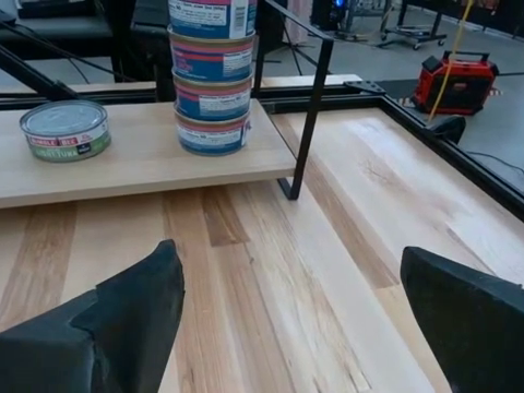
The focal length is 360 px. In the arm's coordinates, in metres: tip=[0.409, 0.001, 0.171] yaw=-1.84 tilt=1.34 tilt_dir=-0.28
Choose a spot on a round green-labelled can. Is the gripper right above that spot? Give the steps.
Round green-labelled can: at (64, 126)
Going straight down, the gripper lands: below the picture
Gap right in the picture: about -0.215 m
Gap up in the picture: about 0.265 m
Picture right, in the arm's axes = (cos(yaw), sin(yaw)) = (cos(-1.84), sin(-1.84)) = (-0.266, -0.964)
Picture up, in the arm's axes = (-sin(yaw), cos(yaw)) = (0.964, -0.266)
Move = gap right * picture right + gap up * picture up = -0.215 * (-0.266, -0.964) + 0.265 * (0.964, -0.266) = (0.313, 0.137) m
Target = tip + move = (0.409, 0.001) + (0.313, 0.137) = (0.722, 0.138) m
Length of the move = sqrt(0.313^2 + 0.137^2) = 0.342 m
Lined up (within 0.02 m)? 0.342 >= 0.02, so no
